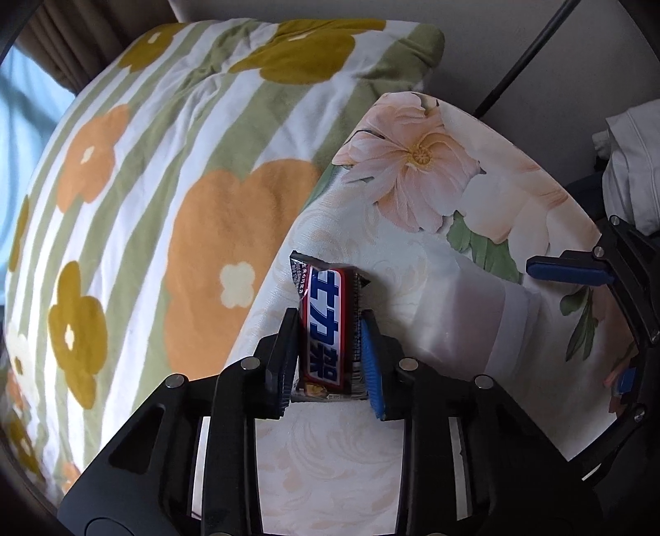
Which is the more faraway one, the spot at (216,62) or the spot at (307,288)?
That's the spot at (216,62).
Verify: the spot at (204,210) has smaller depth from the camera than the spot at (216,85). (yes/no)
yes
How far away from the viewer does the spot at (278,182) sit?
The depth is 10.8 in.
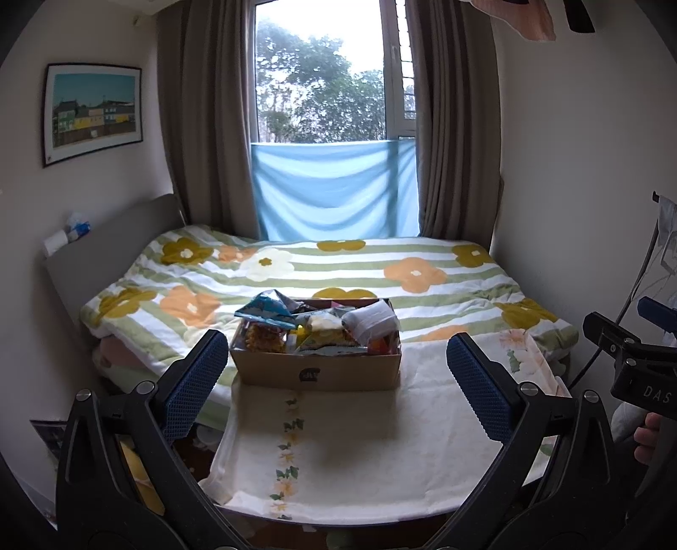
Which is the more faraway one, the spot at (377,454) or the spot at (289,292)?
That's the spot at (289,292).
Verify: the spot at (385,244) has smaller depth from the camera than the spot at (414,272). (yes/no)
no
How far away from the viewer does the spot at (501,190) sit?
The depth is 53.2 in.
